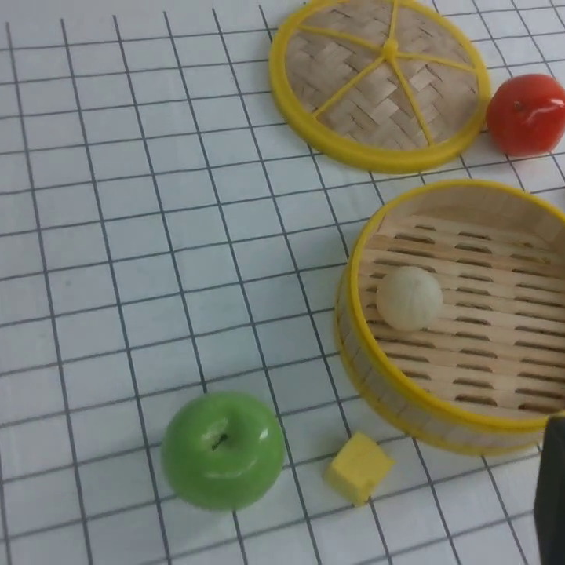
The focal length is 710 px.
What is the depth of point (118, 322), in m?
0.551
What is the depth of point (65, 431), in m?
0.503
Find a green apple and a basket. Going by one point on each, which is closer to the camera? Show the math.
Green apple: pixel (224, 442), depth ≈ 45.3 cm
Basket: pixel (464, 381), depth ≈ 55.2 cm
Compare the depths: 45.3 < 55.2
Closer: green apple
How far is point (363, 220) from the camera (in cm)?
64.3
